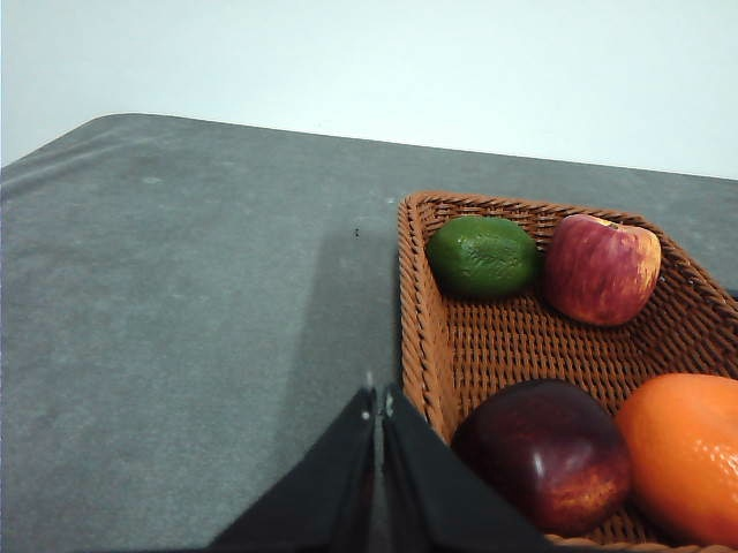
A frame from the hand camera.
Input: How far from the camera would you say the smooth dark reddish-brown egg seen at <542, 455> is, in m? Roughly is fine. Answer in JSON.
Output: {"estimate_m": 0.19}
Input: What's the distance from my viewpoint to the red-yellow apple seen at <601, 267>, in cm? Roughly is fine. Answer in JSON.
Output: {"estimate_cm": 33}
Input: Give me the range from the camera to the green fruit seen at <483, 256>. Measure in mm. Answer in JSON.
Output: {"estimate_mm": 349}
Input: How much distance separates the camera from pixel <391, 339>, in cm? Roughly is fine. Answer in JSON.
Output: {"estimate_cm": 34}
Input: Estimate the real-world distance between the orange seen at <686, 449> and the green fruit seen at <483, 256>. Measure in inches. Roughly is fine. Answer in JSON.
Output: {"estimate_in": 7}
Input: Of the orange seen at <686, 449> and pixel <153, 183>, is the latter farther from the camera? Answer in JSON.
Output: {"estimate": true}
